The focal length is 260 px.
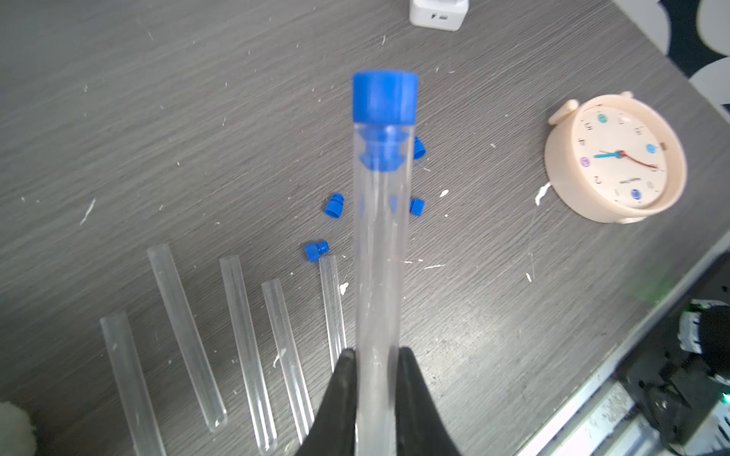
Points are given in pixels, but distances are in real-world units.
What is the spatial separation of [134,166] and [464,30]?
1.309ft

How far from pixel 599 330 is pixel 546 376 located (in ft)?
0.238

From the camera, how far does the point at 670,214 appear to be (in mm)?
289

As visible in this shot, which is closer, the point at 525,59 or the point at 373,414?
the point at 373,414

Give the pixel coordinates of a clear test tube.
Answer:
(379, 257)

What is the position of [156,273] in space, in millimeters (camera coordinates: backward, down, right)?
(-225, 44, -188)

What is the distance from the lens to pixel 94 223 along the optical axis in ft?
0.755

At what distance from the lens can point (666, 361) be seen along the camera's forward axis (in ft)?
0.776

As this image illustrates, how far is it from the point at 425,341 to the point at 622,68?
0.420 meters

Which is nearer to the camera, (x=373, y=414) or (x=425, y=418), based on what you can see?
(x=425, y=418)

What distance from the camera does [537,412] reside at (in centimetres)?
22.9

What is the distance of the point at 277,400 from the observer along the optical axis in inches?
8.33

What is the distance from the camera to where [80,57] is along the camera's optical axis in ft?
0.878

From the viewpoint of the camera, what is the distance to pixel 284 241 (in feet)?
0.795

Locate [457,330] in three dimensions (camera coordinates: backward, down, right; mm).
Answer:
(-238, 95, 83)

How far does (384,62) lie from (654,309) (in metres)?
0.380

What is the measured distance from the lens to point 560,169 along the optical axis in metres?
0.269

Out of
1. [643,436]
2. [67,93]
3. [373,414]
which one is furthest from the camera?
[67,93]
